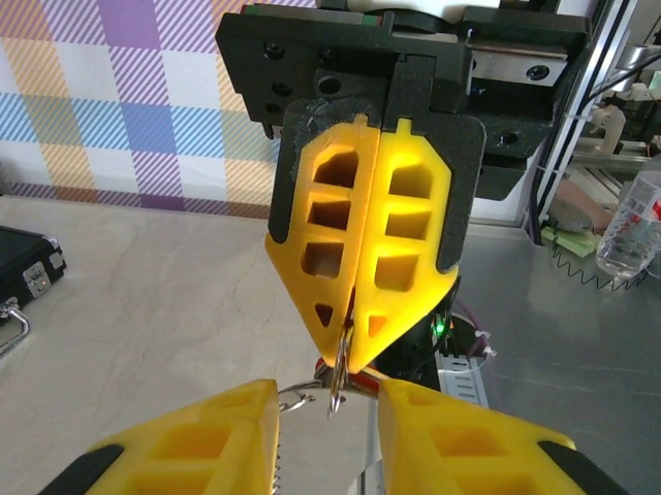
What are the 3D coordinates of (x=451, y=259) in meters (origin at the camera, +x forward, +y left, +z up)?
(0.100, -0.031, -0.003)

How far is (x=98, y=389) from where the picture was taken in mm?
419

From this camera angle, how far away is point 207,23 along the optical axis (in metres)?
0.613

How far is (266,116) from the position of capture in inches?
5.69

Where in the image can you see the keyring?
(337, 373)

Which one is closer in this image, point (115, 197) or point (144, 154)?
point (144, 154)

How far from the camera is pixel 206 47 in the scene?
63.3 cm

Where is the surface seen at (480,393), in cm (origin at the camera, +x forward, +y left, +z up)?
(44.4, -17.2, -15.9)

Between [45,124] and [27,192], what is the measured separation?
17.2 cm

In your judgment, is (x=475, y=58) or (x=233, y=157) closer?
(x=475, y=58)

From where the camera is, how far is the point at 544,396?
443 mm

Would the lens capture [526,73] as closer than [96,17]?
Yes

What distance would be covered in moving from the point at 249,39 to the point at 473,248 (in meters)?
0.629

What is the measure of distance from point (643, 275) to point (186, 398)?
68.9cm

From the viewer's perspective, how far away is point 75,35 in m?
0.639

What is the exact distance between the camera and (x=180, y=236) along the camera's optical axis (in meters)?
0.656

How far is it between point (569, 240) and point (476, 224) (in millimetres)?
152

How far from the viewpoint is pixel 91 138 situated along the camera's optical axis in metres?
0.738
